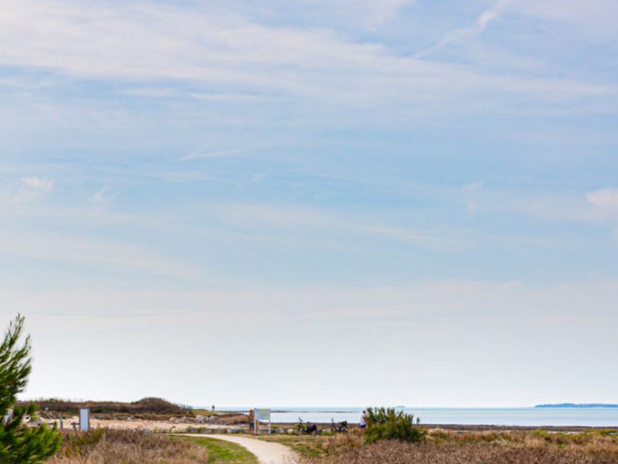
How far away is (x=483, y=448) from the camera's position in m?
25.4

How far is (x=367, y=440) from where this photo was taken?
30185 millimetres

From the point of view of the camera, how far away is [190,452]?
35.0 metres

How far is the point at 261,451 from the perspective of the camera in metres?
37.9

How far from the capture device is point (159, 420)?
71666 millimetres
